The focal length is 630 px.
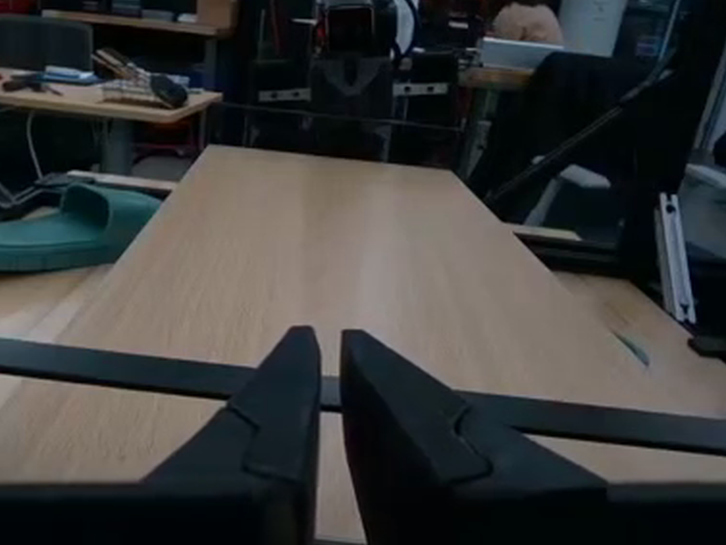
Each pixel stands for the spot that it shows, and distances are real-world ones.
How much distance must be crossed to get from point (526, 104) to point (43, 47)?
215.6cm

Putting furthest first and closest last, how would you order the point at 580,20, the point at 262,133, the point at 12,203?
the point at 580,20
the point at 12,203
the point at 262,133

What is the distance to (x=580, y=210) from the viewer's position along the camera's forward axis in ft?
7.169

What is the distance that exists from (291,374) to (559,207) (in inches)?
87.21

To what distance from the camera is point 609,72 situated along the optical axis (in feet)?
7.061

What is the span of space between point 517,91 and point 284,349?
2.627 m

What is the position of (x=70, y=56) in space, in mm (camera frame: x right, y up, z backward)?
(-1348, 997, -2687)

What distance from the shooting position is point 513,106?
8.050 ft

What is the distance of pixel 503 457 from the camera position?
6.6cm

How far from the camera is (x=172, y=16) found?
501.2cm

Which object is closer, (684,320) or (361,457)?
(361,457)

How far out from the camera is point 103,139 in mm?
2458

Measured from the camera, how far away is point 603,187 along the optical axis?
6.980 ft

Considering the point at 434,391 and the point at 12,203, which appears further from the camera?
the point at 12,203

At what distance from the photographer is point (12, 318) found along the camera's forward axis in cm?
46.9

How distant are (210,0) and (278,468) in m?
5.527

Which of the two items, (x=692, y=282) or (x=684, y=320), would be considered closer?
(x=684, y=320)

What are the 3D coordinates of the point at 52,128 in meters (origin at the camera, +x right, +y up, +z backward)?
(-1.328, 0.620, -2.498)

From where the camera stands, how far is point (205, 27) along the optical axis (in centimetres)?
479.2

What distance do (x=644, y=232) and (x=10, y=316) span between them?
691 millimetres

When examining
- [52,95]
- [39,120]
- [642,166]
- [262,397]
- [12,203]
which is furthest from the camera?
[39,120]

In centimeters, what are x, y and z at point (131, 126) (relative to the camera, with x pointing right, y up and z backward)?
(-91.2, 57.8, -234.8)

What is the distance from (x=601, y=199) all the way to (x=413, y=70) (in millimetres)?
1742
